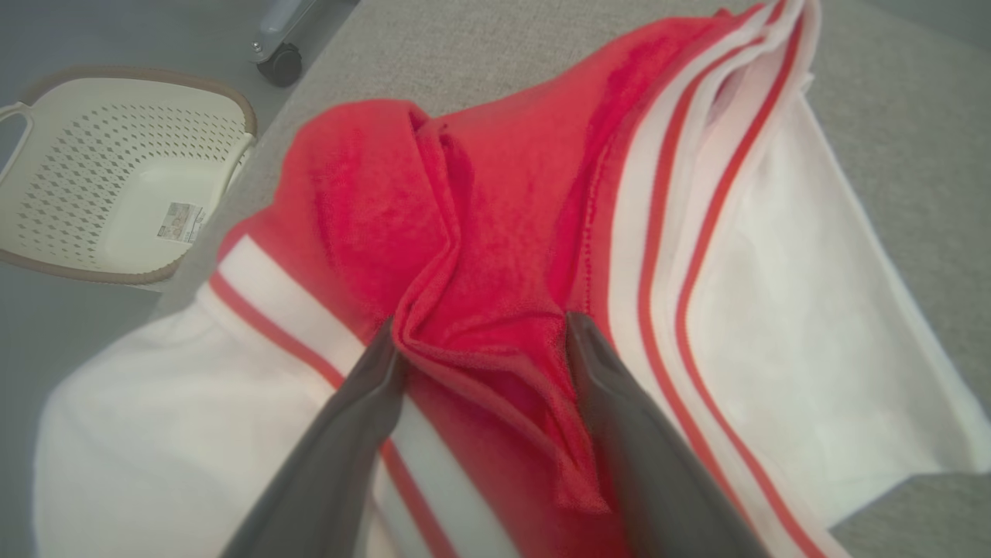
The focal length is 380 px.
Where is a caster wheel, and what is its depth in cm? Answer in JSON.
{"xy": [281, 64], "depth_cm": 56.9}
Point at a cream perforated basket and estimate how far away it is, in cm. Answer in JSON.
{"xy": [116, 201], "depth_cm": 50.8}
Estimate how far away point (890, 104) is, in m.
0.166
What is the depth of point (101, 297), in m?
0.508
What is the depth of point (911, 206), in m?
0.143
